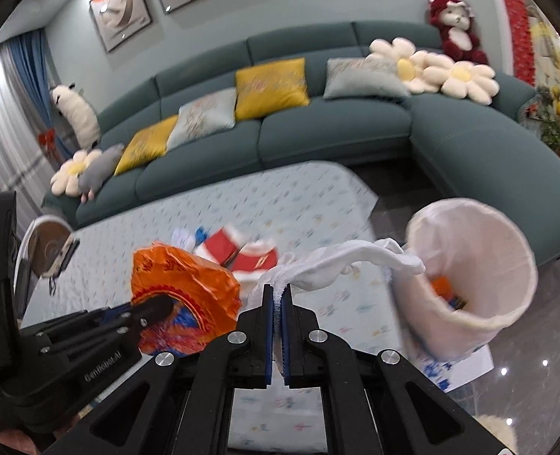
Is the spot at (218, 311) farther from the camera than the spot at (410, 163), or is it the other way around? spot at (410, 163)
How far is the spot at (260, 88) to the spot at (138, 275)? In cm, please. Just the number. 119.9
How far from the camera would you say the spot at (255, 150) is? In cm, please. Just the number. 94.9
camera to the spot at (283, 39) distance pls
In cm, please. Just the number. 110.5
